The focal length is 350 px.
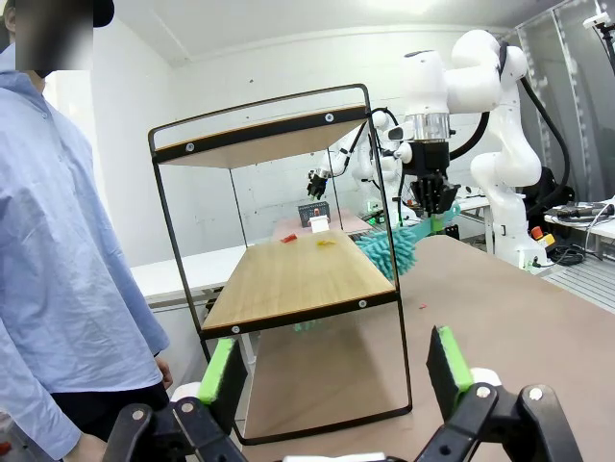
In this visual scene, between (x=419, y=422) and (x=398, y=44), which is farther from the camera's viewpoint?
(x=398, y=44)

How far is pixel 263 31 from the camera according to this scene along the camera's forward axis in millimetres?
3206

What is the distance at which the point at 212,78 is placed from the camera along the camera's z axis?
3.43 metres

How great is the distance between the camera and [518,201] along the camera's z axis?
0.92 m

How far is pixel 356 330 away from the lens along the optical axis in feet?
1.98

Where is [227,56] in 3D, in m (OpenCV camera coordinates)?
(-0.886, -1.965, 3.406)

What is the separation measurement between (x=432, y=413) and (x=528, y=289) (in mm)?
391

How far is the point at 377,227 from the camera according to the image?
2.23 meters

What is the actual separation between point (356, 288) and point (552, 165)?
158.97 inches

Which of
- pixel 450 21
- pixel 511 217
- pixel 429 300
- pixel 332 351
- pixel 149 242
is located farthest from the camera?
pixel 450 21

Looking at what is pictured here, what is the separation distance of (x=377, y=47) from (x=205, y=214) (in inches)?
105.12

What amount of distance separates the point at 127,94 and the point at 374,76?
8.490 ft

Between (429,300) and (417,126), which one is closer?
(417,126)

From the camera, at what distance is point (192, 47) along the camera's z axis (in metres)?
3.17

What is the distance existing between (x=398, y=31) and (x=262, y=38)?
158.8 cm

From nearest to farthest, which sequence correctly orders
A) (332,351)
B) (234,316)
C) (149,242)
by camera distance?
(234,316), (332,351), (149,242)

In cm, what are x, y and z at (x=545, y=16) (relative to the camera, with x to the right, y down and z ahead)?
(272.3, -251.4, 274.0)

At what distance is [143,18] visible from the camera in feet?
7.46

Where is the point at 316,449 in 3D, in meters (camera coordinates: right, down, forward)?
(0.009, 0.234, 0.335)

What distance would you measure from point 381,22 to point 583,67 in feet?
7.61

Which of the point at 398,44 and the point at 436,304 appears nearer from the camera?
the point at 436,304

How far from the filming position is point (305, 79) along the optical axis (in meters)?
3.50

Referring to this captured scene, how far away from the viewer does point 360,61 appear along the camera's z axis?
3.53 meters
